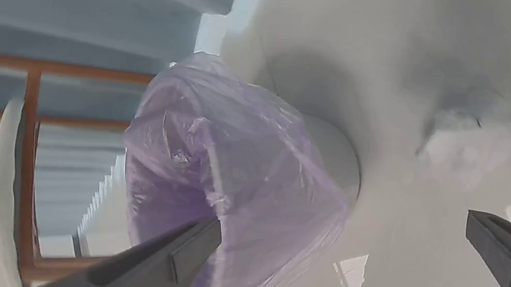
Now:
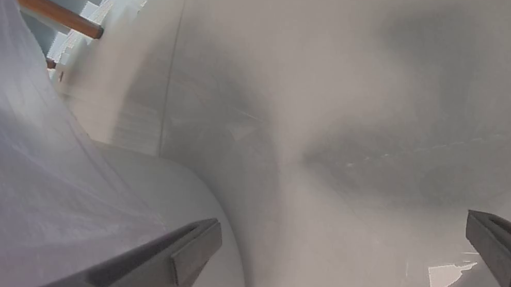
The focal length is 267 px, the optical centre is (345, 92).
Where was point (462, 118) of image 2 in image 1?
[417, 41]
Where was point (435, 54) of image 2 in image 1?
[398, 20]
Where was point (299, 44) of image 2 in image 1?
[339, 38]
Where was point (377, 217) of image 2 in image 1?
[398, 92]
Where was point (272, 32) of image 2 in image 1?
[324, 38]
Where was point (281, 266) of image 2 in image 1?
[367, 133]
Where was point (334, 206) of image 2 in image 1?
[380, 96]
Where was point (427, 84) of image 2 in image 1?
[399, 33]
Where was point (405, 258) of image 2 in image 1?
[414, 103]
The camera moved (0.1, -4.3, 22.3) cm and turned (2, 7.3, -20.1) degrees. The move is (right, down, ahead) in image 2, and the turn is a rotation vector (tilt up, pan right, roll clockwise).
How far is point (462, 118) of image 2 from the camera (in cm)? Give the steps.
Match in image 1: (417, 41)
Lens distortion: too large to triangulate
Depth by eye ≈ 14.7 cm
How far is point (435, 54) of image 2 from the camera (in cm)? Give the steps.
Match in image 1: (398, 20)
Lens distortion: small
With the camera's turn undone = (398, 20) rotated by (-2, -7.3, 20.1) degrees = (383, 47)
Parallax in x = 383 - 435 = -52 px
Pixels from centre = 383 - 345 = 38 px
Depth = (focal length · move right - pixels from centre · move ahead) / parallax = (267 · 0.1 - 38 · 22.3) / (-52) = (26.7 - 847.4) / (-52) = -820.7 / (-52) = 15.8 cm
